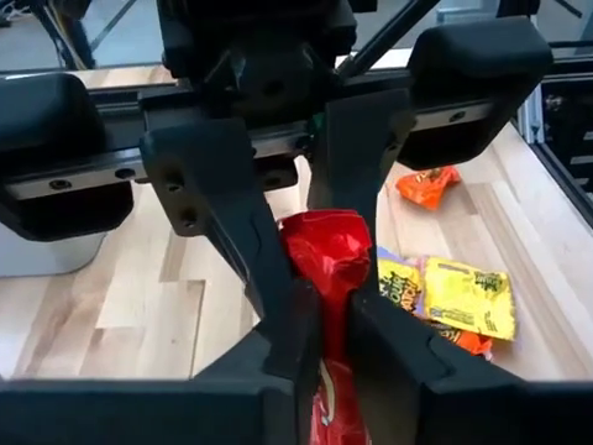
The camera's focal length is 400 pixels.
Is it wrong to say that the orange candy packet located at column 420, row 186 sits left of the red packet located at column 326, row 239 from the camera's point of view?
Answer: yes
Which one, the orange candy packet located at column 420, row 186 or the red packet located at column 326, row 239, is not the rightmost of the two?
Answer: the red packet
If both were identical tools, which would look larger to this wrist camera, the red packet located at column 326, row 239 or the orange candy packet located at column 420, row 186?
Answer: the red packet
